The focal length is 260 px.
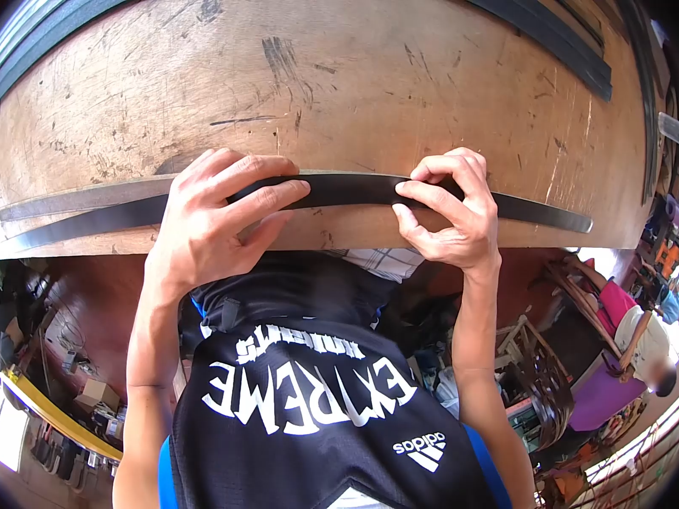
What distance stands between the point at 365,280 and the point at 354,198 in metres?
0.22

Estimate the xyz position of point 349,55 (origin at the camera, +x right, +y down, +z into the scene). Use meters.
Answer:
(0.010, -0.166, 0.172)

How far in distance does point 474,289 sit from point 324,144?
0.23m

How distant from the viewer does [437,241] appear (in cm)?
23.8

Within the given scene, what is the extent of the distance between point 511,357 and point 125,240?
2.59 metres

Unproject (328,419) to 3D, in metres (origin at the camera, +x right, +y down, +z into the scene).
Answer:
(-0.009, 0.150, 0.204)

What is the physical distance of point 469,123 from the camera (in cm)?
21.5

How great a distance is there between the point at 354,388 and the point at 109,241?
0.35 meters

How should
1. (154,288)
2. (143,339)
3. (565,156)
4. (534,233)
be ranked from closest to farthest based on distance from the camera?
(154,288)
(143,339)
(565,156)
(534,233)

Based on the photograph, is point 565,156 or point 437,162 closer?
point 437,162

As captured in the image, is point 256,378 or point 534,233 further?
point 534,233

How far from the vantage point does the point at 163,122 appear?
0.17m

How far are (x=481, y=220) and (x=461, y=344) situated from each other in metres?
0.23

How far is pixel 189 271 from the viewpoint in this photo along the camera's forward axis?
17.8cm

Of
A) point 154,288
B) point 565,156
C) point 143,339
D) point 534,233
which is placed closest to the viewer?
point 154,288

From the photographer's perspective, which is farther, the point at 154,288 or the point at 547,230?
the point at 547,230

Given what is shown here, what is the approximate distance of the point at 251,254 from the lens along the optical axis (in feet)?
0.66

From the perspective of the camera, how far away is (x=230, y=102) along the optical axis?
0.18 metres

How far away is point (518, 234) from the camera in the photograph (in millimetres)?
301

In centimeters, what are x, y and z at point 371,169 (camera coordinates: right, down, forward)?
(3.0, -7.9, 23.3)

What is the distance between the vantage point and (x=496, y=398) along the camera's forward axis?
276 mm

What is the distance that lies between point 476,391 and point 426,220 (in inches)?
9.80

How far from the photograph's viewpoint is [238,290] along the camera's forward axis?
398 mm
